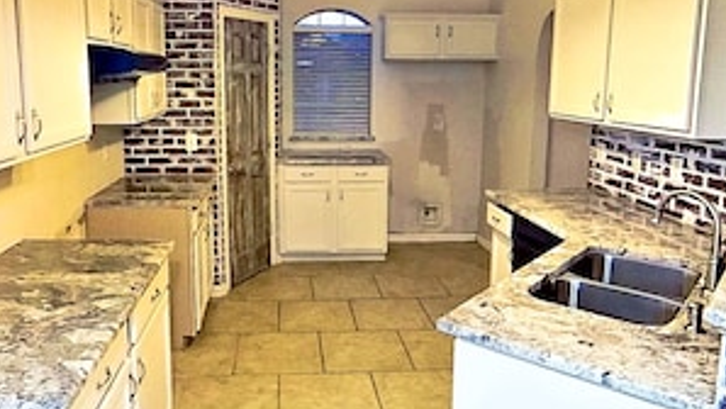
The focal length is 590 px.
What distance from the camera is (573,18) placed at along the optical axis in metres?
3.40

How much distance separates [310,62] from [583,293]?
156 inches

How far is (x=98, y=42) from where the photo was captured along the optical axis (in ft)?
8.66

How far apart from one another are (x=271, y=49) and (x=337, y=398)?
123 inches

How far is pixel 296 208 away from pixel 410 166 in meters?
1.39

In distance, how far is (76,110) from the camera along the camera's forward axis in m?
2.41

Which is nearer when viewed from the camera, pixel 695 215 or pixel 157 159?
pixel 695 215

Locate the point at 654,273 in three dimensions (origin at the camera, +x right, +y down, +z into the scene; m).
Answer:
(1.20, 0.27, 2.67)

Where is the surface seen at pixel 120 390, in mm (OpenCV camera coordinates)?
(-840, 630, 1987)

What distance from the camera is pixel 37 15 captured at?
1.96 meters

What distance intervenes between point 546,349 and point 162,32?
3.39 metres

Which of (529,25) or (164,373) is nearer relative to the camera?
(164,373)

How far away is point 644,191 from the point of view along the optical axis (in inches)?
137

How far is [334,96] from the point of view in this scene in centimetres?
584

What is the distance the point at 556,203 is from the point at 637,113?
813mm

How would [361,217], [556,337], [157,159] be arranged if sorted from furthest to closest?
[361,217] > [157,159] > [556,337]

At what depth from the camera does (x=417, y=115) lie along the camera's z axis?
599 cm

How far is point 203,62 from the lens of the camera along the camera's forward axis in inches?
166

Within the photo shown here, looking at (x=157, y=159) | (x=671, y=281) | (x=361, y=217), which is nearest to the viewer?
(x=671, y=281)

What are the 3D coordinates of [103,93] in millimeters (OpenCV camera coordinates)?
(-1587, -676, 3352)

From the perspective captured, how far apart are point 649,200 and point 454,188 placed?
2859 mm

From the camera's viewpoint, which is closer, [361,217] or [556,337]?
[556,337]

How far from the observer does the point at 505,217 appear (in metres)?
3.62
